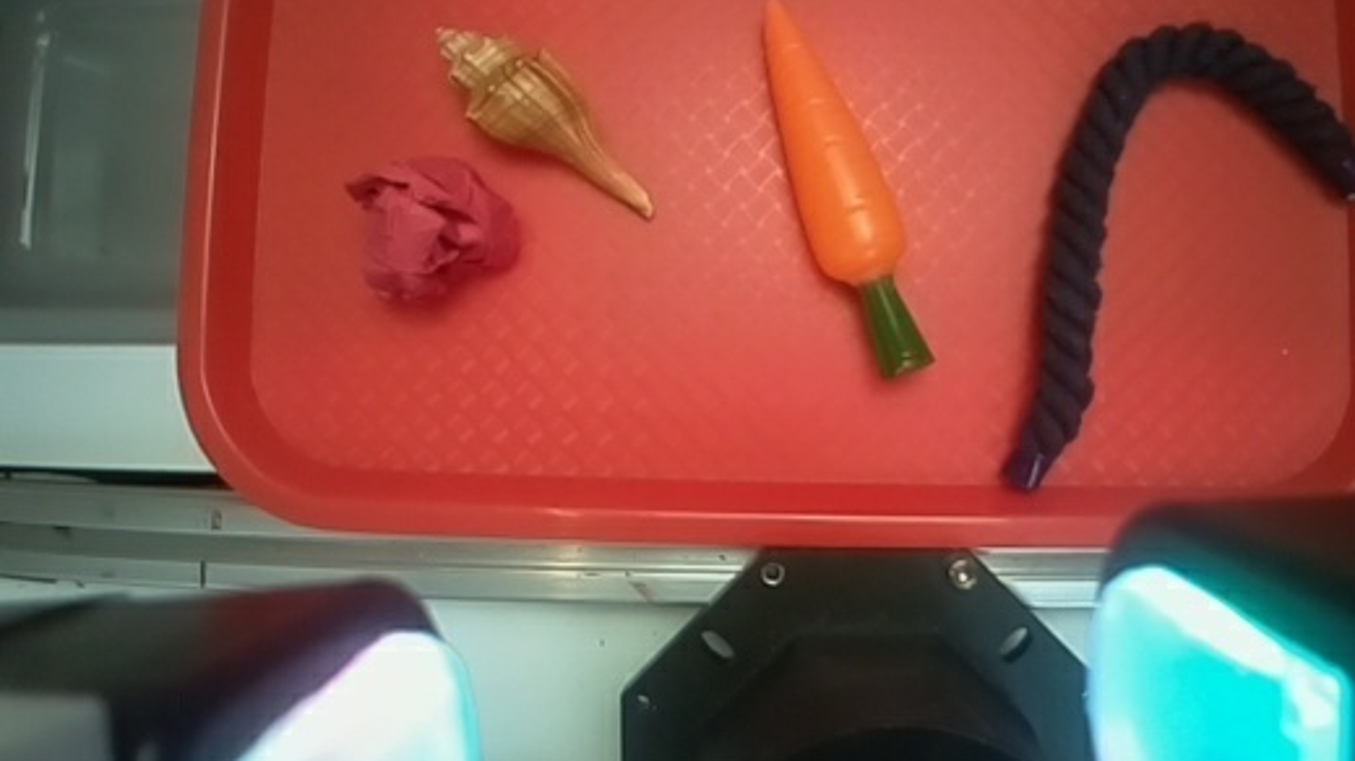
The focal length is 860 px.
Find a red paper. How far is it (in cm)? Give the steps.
Position in the image: (428, 230)
Endpoints: (365, 248), (511, 208)
Apparent size = √((511 − 365)² + (248 − 208)²) = 151 px
Real size ≈ 4.5 cm
Distance = focal length × real size / apparent size = 860 × 4.5 / 151 = 25.6 cm
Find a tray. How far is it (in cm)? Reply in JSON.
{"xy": [783, 433], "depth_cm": 28.6}
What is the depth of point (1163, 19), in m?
0.300
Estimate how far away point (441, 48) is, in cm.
26.8
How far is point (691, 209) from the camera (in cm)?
28.9
